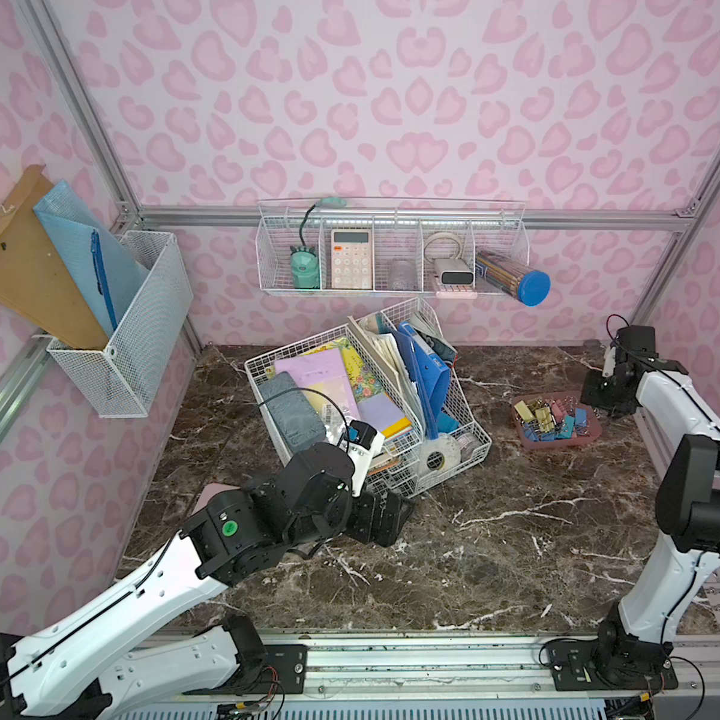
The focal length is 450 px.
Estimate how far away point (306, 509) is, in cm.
48.2
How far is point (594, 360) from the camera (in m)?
1.20
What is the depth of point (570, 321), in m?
1.22
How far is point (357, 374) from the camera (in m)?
0.90
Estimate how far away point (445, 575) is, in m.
0.85
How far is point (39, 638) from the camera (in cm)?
41.0
